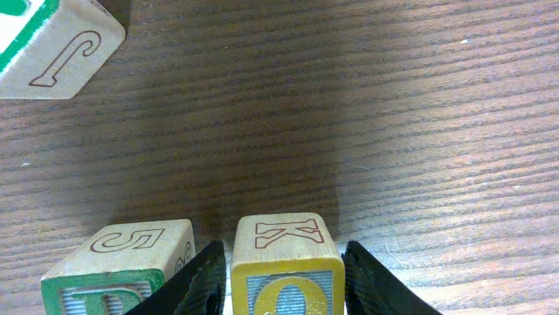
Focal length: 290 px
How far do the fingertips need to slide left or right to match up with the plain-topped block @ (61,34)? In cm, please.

4.9 cm left, more or less.

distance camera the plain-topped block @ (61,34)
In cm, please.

About 6.4 cm from the camera.

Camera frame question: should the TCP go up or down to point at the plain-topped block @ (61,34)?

It has to go up to point at the plain-topped block @ (61,34).

